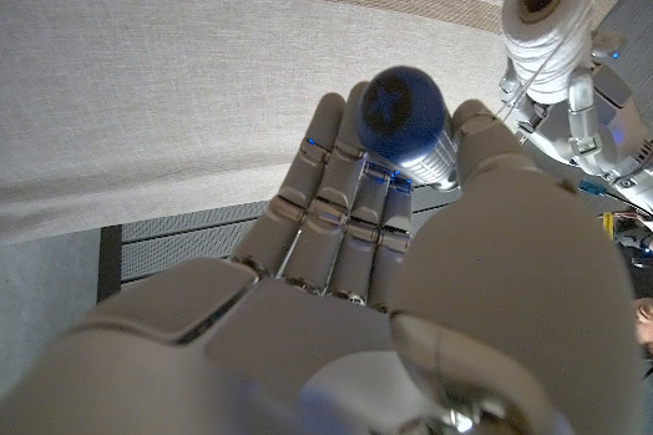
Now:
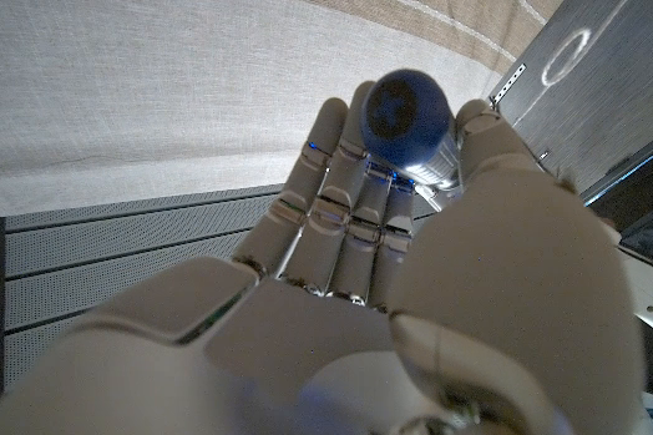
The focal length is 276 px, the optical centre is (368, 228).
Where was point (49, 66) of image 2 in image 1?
[160, 92]
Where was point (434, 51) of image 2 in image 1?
[493, 41]
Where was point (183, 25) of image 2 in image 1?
[261, 44]
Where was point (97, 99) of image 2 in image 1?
[193, 117]
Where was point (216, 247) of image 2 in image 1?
hidden
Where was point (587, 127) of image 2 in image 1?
out of view
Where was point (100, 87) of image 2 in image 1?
[195, 107]
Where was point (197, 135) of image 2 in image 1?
[269, 144]
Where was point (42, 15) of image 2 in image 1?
[157, 49]
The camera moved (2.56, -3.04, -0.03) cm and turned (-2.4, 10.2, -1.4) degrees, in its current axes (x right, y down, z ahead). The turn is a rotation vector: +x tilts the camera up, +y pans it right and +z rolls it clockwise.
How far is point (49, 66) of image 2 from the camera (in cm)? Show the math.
Same point in image 1: (160, 92)
Lens distortion: small, but non-square pixels can throw off triangulation
Depth ~ 38.7 cm
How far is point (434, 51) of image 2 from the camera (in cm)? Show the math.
Same point in image 1: (493, 41)
Lens distortion: small, but non-square pixels can throw off triangulation
Depth ~ 68.7 cm
